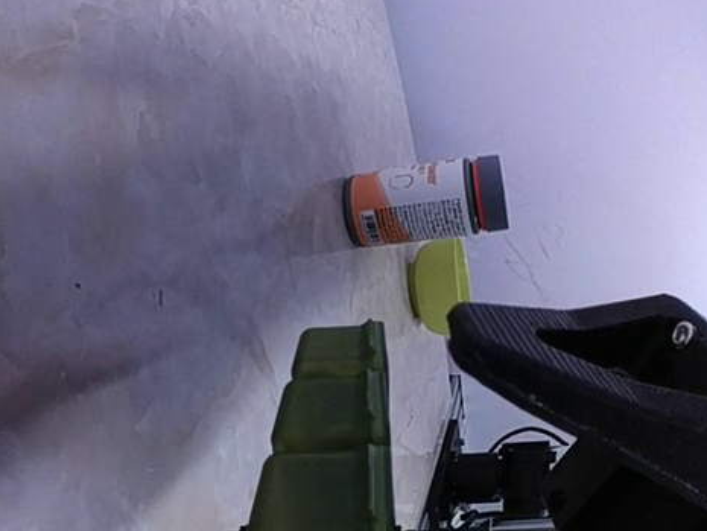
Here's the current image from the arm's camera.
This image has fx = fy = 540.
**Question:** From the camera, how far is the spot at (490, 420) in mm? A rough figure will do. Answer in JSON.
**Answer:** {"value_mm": 829}

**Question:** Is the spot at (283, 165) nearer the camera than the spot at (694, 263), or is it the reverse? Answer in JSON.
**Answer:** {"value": "spot at (283, 165)"}

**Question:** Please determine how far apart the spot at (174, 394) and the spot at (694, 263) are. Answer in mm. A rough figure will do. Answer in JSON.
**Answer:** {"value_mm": 748}

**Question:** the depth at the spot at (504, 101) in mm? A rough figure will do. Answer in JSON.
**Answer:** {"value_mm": 702}

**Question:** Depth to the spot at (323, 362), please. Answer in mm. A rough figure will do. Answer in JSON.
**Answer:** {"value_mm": 119}

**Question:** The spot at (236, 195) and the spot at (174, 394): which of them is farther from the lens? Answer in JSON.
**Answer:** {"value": "spot at (236, 195)"}

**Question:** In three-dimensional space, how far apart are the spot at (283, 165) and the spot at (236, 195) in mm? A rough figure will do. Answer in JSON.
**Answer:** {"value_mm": 58}

